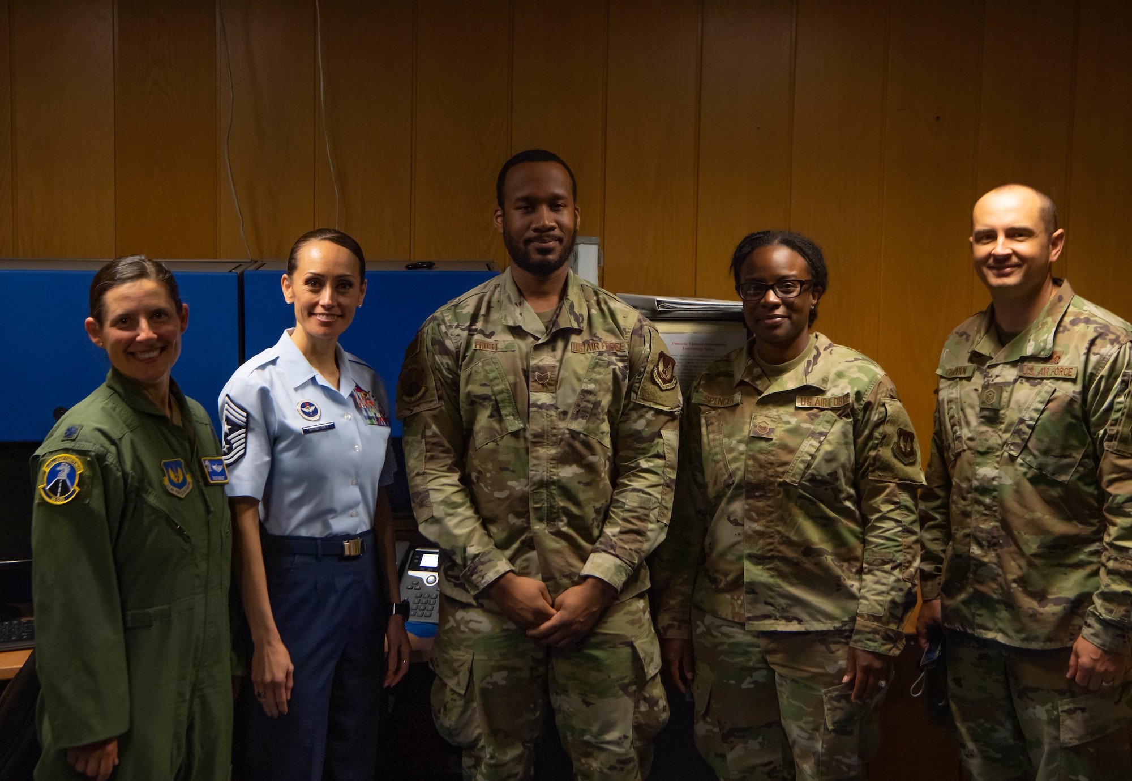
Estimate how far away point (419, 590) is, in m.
2.055
